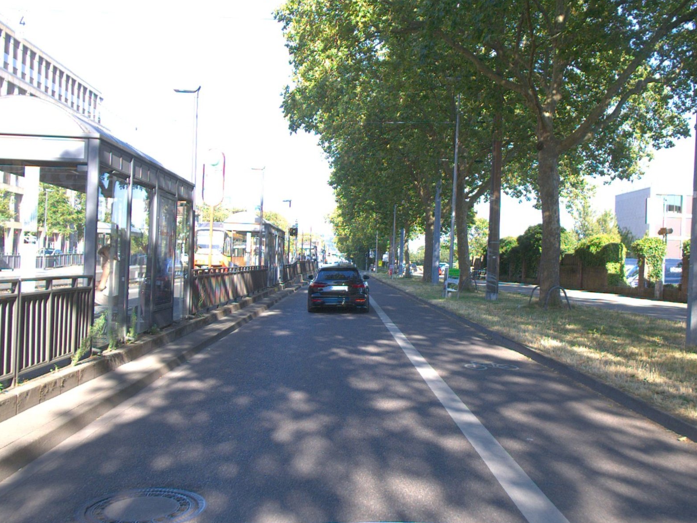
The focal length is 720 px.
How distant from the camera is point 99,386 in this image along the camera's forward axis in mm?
7852

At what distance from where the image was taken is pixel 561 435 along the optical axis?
251 inches

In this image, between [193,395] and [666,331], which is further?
[666,331]

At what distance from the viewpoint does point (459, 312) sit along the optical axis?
19.7 m

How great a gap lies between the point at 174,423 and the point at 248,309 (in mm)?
13524

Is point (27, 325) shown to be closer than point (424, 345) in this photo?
Yes

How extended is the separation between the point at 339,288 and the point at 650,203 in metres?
22.1

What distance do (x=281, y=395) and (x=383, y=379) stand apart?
178cm

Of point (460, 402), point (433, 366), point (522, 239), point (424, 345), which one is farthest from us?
point (522, 239)

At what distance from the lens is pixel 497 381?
919 cm

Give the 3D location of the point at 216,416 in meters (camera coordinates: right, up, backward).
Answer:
(-1.28, -1.43, -6.95)

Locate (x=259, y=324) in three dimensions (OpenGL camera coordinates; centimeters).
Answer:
(-216, -145, -1733)

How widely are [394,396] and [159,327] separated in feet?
15.9

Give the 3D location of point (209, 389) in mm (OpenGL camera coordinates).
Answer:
(-1653, -1448, -8531)

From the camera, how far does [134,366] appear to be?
926cm

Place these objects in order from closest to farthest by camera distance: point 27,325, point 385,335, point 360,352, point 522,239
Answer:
point 27,325
point 360,352
point 385,335
point 522,239

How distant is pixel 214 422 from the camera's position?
6835 mm

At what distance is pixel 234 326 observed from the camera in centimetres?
1591

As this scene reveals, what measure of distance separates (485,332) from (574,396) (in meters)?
7.40

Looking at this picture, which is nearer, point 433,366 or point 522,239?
point 433,366

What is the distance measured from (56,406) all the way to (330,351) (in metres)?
5.81

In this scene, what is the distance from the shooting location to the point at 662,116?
27.9 metres

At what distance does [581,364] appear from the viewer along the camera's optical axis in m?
9.86
